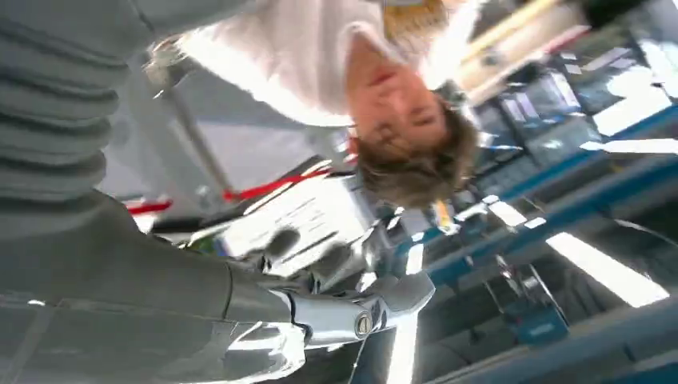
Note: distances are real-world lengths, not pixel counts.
Q1. Calculate the distance from point (x=531, y=362) to point (x=117, y=153). Tell me briefly.
A1. It comes to 2.45 m.

Q2. camera to point (x=531, y=362) distance pls
Tell me briefly.
A2. It's about 2.04 m away.

Q3. From the camera, how far is point (x=513, y=364)? Tell me briefly.
A3. Looks like 2.08 m.

Q4. Point (x=160, y=195) or point (x=489, y=368), which one's closer? Tell me briefly.
A4. That's point (x=160, y=195).

Q5. What is the distance between the camera and point (x=533, y=289)? Tell me briefly.
A5. Approximately 2.03 m.

Q6. Can you tell me whether point (x=117, y=153) or point (x=567, y=346) is closer to the camera? Tell me briefly.
A6. Looks like point (x=117, y=153).

Q7. Based on this photo, what's the distance between point (x=160, y=195) and point (x=533, y=289)? Tell me briefly.
A7. I'd say 2.06 m.

